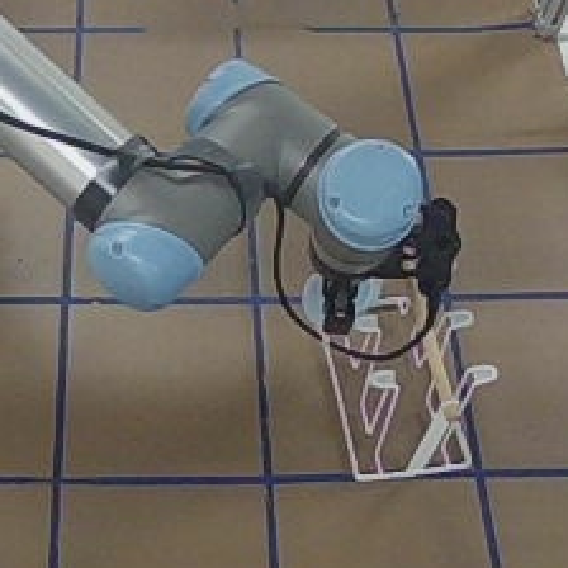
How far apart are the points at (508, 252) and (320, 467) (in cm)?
40.4
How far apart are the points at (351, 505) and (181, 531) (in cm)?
19.2
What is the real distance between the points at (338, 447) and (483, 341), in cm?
23.6
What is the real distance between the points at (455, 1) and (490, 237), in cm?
45.2
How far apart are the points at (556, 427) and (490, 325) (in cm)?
14.7
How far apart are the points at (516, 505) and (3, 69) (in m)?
0.733
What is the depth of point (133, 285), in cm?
67.7
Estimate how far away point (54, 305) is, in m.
1.179
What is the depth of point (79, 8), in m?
1.442
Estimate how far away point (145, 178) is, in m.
0.669
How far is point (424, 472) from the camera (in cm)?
106.0
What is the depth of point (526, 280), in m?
1.188
